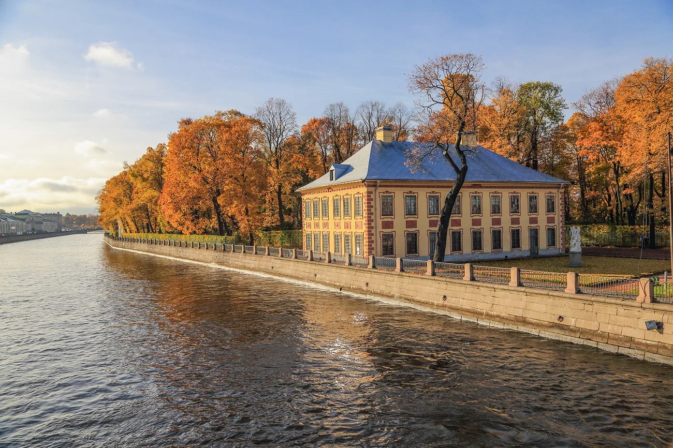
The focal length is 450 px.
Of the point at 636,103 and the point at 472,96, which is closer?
the point at 472,96

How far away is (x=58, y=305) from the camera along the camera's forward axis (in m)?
30.2

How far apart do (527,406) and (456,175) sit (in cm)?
2883

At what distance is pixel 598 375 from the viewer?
15.1 meters

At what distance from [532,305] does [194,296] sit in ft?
74.8

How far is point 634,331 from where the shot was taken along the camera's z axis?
16.6 metres

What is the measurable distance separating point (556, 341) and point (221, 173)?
45.7 metres

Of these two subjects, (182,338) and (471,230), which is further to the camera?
(471,230)

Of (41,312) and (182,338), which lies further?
(41,312)

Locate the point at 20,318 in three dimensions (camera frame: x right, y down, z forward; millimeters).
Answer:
(-18413, 5504, 26500)

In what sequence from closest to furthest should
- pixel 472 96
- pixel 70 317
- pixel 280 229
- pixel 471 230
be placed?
pixel 70 317
pixel 472 96
pixel 471 230
pixel 280 229

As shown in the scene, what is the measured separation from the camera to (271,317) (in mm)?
25078

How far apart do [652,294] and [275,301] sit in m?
20.5

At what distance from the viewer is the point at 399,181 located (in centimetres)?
3681

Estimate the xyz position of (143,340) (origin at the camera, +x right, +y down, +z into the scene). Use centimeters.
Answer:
(-905, 548, 2134)

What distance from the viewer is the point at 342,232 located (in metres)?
39.8

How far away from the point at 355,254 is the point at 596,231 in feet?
99.5

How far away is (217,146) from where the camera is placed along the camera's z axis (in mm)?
59938

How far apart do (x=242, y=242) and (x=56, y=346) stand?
37.2 metres

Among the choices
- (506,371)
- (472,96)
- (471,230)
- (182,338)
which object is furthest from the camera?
(471,230)

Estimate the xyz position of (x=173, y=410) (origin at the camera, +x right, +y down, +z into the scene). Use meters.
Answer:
(-4.84, 5.55, 13.52)

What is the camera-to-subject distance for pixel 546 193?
44.2m

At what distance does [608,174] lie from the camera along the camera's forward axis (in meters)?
55.5
